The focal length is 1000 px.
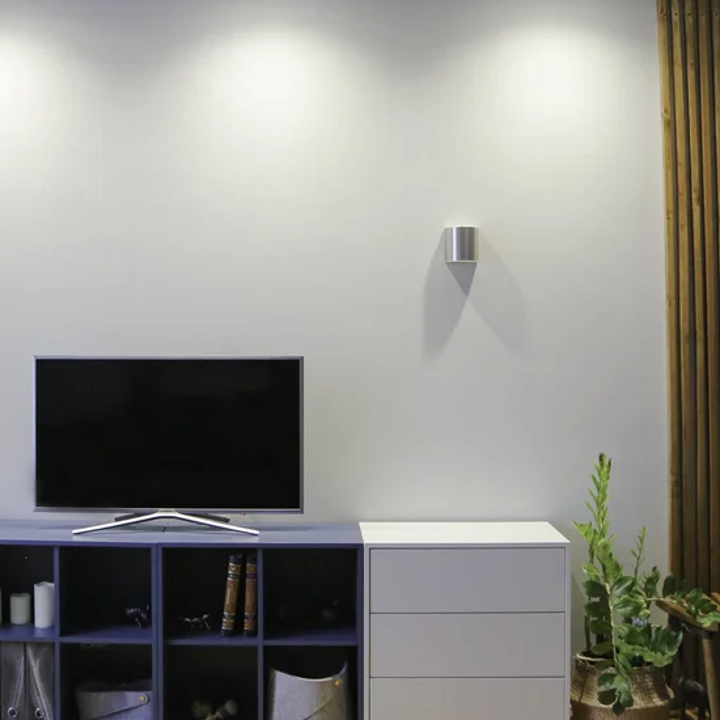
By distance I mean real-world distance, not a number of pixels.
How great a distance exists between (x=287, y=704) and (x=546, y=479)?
1236 millimetres

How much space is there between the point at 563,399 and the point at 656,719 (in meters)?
1.15

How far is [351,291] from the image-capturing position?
3723 millimetres

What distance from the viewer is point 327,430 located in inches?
147

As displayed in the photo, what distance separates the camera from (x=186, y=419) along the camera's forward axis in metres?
3.54

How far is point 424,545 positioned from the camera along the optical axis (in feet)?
11.0

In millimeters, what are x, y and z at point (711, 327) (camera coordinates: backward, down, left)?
(-3687, -119, -1305)

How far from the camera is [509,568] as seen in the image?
11.0ft

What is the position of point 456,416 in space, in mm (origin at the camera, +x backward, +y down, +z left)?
(-3721, 213, -360)

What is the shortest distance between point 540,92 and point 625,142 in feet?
1.21

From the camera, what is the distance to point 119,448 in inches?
140

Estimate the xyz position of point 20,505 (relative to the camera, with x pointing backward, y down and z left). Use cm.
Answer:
(-380, 55, 129)

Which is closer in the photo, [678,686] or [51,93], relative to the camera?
[678,686]

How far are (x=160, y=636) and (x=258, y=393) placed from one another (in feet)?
2.93

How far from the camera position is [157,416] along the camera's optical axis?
3549mm

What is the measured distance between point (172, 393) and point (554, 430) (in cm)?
141

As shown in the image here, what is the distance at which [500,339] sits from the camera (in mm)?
3719

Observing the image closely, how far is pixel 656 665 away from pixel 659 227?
1.58 metres

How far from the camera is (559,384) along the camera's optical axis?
3.72 meters
